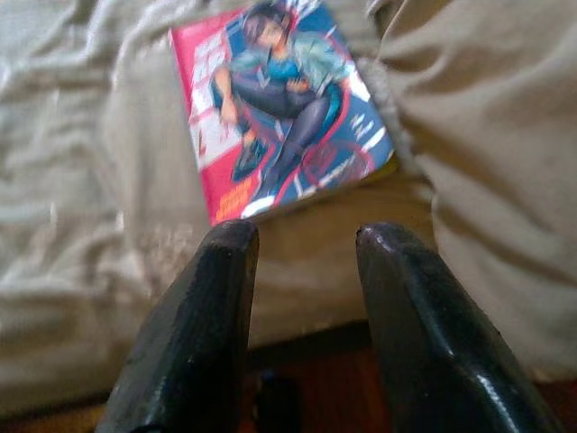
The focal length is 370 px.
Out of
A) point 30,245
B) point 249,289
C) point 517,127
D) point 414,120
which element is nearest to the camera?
point 249,289

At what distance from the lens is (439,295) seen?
6.3 centimetres

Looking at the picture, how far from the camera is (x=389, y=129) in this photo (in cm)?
28.9

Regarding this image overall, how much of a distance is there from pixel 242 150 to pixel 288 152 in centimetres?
3.8

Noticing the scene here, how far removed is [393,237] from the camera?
3.27 inches

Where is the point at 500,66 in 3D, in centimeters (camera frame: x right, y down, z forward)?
(12.4, -8.4, 20.5)

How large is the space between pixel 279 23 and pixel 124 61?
157 millimetres

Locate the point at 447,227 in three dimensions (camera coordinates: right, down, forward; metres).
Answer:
(0.115, 0.011, 0.254)

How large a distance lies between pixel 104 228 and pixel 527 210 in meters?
0.300

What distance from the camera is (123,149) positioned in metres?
0.319

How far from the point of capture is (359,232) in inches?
4.16

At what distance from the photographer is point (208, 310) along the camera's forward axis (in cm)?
6.0

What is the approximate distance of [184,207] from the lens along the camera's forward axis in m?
0.294

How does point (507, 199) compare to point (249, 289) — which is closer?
point (249, 289)

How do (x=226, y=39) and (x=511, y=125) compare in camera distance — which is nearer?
(x=511, y=125)

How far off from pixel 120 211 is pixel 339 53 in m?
0.231

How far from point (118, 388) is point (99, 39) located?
409 mm

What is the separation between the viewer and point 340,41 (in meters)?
0.318

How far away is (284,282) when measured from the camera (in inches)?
11.39

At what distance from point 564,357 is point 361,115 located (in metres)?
0.205

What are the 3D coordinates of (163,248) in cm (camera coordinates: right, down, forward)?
(-9.8, 2.9, 28.8)

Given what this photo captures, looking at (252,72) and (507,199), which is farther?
(252,72)

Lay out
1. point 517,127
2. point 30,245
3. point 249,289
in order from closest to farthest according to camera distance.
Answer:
point 249,289 < point 517,127 < point 30,245
